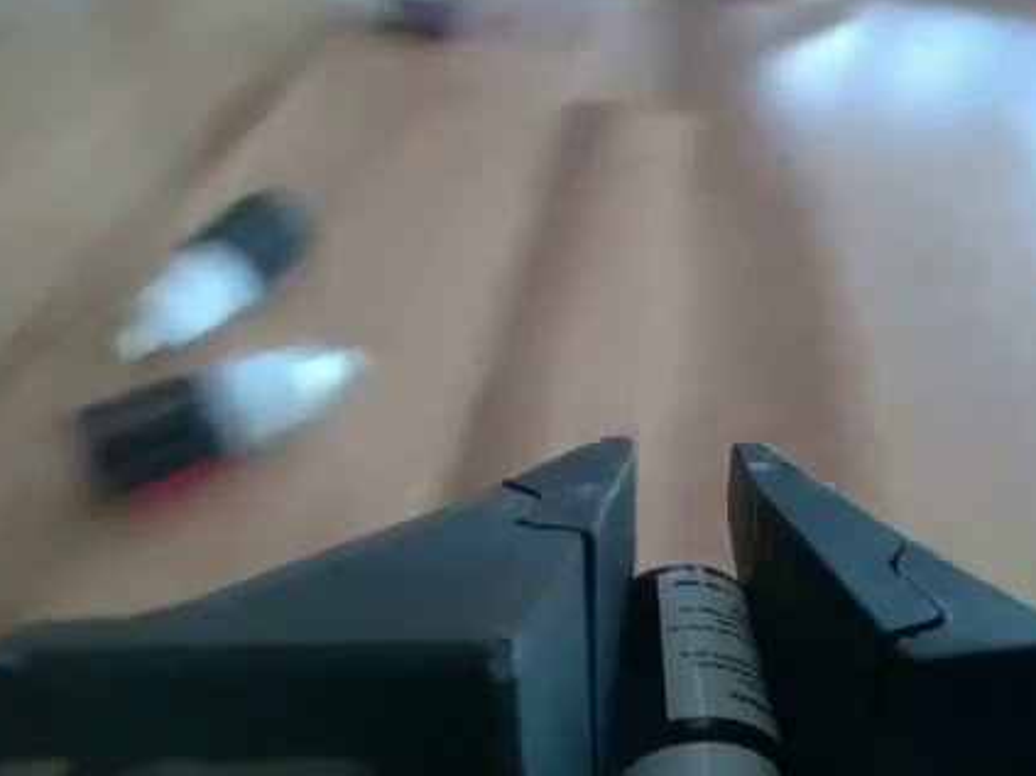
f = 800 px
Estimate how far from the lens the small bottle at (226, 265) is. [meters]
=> 0.179 meters
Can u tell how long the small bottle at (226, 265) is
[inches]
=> 2.1 inches
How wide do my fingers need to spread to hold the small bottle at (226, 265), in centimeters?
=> 2.1 centimeters
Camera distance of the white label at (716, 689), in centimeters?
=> 7.6 centimeters
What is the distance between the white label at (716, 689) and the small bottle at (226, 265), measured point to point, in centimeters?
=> 15.1 centimeters
